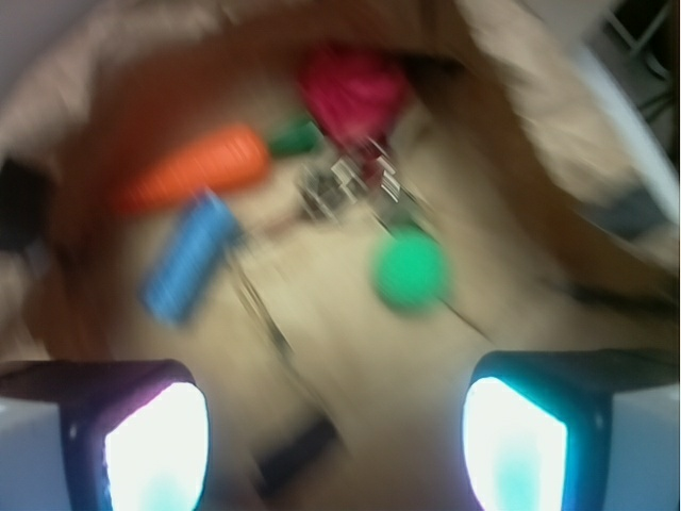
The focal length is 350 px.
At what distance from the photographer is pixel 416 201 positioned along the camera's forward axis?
215 millimetres

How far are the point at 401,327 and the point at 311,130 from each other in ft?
0.423

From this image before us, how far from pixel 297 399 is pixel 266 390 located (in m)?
0.019

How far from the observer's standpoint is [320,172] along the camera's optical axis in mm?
213

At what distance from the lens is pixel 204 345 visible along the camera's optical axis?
0.208m

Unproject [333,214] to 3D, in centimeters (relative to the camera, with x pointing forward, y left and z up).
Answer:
(21.6, -0.6, 2.8)

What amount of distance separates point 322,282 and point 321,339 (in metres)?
0.033

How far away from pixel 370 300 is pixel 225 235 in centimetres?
9.5

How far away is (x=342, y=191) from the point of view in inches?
8.43

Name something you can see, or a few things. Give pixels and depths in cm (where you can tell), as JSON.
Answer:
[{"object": "green ball", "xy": [410, 273]}, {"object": "crumpled red cloth", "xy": [353, 89]}, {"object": "brown paper bag", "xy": [532, 96]}, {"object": "orange carrot", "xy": [197, 169]}, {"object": "blue sponge", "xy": [189, 259], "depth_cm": 20.4}]

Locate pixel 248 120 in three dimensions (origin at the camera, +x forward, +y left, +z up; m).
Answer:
(0.213, 0.046, 0.086)

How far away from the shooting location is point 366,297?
0.210 m

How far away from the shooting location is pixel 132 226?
0.215m

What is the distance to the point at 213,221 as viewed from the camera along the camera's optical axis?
0.206 metres

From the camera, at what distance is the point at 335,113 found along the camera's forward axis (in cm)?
19.5
